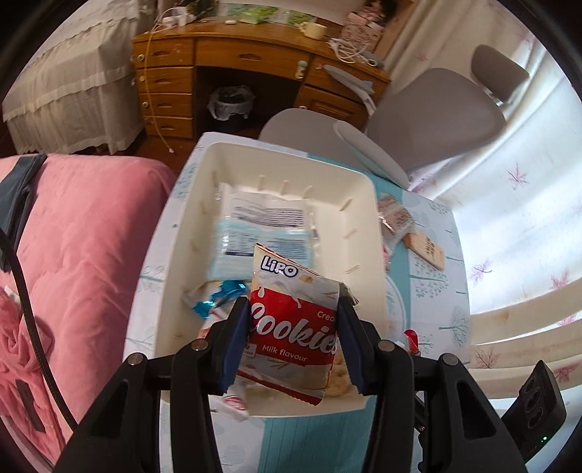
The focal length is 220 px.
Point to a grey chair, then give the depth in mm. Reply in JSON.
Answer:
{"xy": [429, 116], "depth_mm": 494}

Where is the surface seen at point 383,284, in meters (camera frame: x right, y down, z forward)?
(0.112, 0.046, 0.251)

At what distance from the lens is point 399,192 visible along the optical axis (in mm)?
457

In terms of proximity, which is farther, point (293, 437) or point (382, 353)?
point (293, 437)

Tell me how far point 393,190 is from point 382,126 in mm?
414

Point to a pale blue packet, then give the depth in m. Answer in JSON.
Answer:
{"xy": [266, 233], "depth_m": 0.296}

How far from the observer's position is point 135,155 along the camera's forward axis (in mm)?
1026

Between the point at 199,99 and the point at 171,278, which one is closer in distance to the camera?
the point at 171,278

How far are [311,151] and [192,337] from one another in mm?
677

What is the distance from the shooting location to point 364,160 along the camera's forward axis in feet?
1.380

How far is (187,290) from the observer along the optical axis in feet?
0.850

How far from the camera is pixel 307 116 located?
31.88 inches

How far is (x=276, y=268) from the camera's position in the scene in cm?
11.1

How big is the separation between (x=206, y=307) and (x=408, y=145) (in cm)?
66.2

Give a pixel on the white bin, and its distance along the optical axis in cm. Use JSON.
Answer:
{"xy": [360, 226], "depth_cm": 32.5}

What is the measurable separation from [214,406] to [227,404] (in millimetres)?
14

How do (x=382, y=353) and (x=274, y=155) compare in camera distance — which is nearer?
(x=382, y=353)

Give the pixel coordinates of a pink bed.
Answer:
(73, 255)

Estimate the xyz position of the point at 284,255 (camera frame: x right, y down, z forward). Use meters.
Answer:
(-0.007, 0.011, 0.295)

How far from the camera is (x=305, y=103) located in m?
0.874

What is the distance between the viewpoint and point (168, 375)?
6.3 cm
